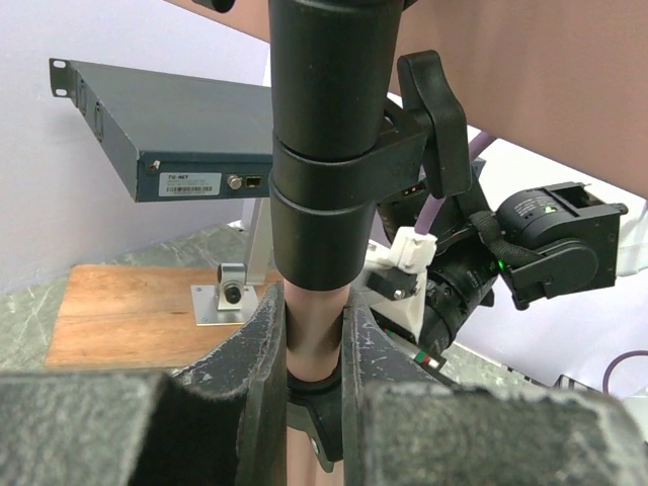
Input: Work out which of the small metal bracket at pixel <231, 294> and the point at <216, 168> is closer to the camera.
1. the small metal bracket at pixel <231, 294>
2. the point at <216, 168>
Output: 2.
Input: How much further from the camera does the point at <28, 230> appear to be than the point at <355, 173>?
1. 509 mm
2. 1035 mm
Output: 1.
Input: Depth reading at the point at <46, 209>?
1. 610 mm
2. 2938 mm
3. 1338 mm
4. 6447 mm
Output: 1.
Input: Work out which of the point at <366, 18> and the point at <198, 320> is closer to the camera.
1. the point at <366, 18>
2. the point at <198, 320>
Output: 1.
